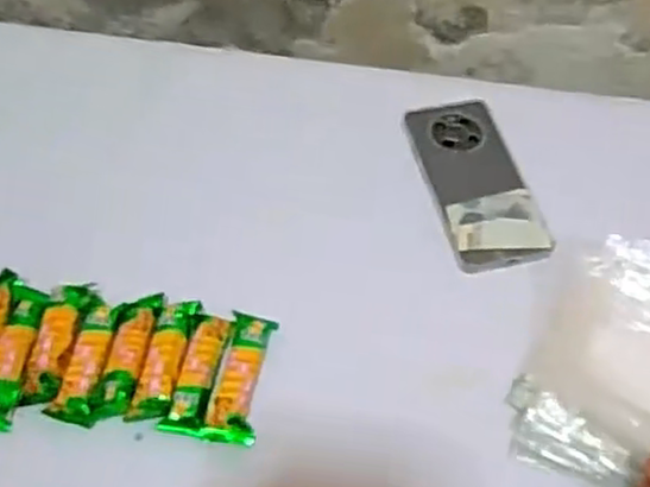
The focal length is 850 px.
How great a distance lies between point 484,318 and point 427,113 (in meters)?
0.19

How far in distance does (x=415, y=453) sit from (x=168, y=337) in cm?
17.6

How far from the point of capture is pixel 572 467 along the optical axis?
51.2 cm

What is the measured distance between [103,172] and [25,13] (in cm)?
36.0

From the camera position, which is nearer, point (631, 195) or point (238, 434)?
point (238, 434)

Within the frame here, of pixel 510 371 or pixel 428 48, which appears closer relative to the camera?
pixel 510 371

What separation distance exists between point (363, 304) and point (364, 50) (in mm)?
404

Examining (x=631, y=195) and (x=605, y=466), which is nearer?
(x=605, y=466)

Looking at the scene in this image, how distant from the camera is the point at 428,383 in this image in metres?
0.56

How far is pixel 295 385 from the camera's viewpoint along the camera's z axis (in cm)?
55.9

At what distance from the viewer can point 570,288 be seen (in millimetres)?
588

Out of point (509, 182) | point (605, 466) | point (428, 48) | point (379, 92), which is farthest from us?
point (428, 48)

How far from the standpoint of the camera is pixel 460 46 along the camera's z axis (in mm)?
901

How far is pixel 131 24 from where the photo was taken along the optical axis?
3.049 ft

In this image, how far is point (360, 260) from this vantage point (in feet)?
2.08

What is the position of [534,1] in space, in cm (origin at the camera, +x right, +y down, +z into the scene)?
(21.3, -24.7, 85.7)

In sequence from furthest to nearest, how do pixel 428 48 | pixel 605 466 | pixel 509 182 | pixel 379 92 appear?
pixel 428 48, pixel 379 92, pixel 509 182, pixel 605 466

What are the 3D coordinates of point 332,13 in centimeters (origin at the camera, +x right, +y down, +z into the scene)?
(0.8, -24.1, 89.4)

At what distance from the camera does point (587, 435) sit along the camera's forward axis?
518mm

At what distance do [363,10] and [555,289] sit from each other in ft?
1.38

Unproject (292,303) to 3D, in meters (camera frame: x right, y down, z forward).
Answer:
(-0.022, 0.042, 0.601)

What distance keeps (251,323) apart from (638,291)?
0.888 ft

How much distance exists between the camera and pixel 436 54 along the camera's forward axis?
2.986ft
